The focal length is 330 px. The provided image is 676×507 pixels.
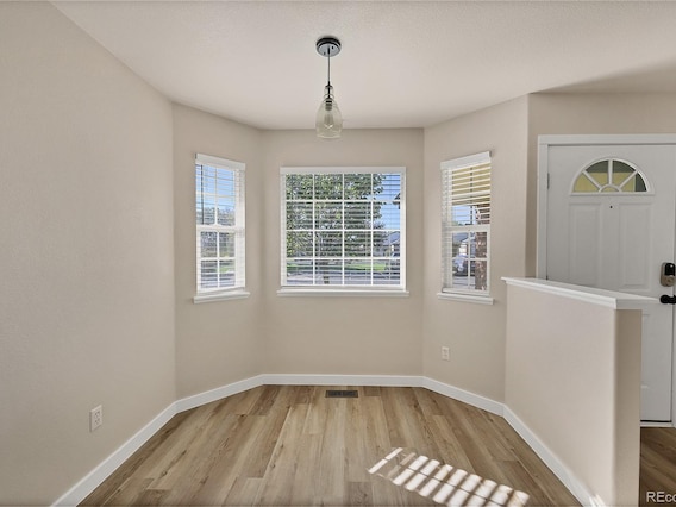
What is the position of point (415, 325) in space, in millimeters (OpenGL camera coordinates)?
(808, -745, -3443)

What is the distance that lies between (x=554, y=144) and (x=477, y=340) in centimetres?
175

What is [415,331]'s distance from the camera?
3443 mm

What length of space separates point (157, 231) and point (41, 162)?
3.36 ft

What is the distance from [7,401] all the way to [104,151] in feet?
4.66

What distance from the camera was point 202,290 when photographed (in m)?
3.08

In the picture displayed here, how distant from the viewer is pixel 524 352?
249cm

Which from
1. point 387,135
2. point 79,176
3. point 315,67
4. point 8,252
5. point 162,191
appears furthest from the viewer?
point 387,135

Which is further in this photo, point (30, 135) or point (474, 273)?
point (474, 273)

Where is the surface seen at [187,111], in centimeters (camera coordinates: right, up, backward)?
(-132, 124, -295)

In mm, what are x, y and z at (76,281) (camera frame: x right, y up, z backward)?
(-1467, -157, -1901)

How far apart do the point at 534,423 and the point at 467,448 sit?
1.68 ft

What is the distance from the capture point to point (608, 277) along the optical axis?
263 centimetres

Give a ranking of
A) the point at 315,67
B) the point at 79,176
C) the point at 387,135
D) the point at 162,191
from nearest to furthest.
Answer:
the point at 79,176, the point at 315,67, the point at 162,191, the point at 387,135

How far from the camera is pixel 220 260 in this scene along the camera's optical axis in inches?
127

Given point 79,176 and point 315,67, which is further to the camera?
point 315,67

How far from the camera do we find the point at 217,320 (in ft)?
10.3

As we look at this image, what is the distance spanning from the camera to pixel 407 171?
11.2 feet

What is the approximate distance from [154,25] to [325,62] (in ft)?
3.27

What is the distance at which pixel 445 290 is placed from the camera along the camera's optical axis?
3.24 meters

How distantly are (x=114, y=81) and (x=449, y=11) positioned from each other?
2.08m

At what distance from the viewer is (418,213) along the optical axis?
11.2 ft
